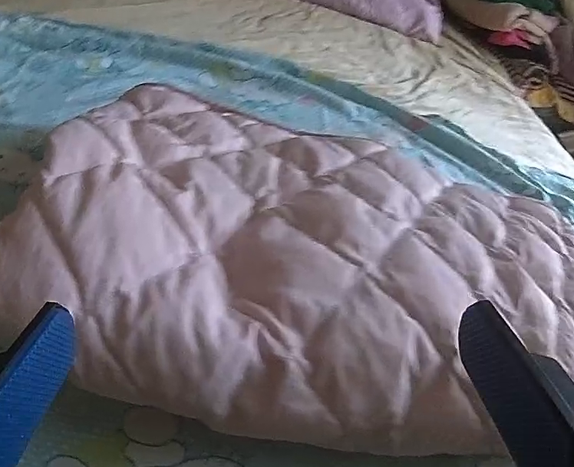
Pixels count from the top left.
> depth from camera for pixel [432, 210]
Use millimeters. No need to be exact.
378
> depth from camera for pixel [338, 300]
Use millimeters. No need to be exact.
255
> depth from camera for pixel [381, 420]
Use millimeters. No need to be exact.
241
